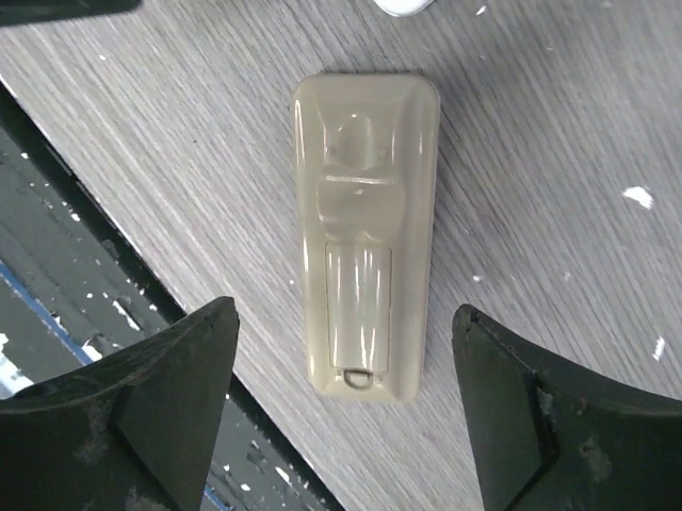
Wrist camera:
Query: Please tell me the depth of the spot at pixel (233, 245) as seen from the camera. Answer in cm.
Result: 20
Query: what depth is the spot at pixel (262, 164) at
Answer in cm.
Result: 18
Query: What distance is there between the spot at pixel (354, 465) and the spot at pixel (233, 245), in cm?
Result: 13
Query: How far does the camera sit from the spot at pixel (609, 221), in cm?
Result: 16
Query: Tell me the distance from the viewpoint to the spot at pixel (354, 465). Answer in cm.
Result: 24
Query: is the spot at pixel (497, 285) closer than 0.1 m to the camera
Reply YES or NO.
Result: NO
